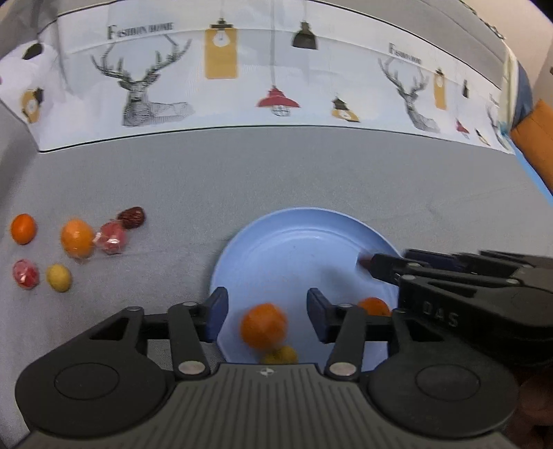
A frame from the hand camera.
Point x=351, y=197 lies at roughly 0.330 meters from the camera.
Of point x=483, y=230 and point x=420, y=106, the more distant from the viewpoint is point x=420, y=106.
The z-distance from the camera to point x=352, y=68 is 0.468 meters.
Of point x=193, y=330 and point x=157, y=70, the camera is farther from point x=157, y=70.
The estimated depth of point x=372, y=182 from the camera is 0.360 meters.
A string stretched from point x=420, y=106 to point x=372, y=182 would measure 0.408 meters.
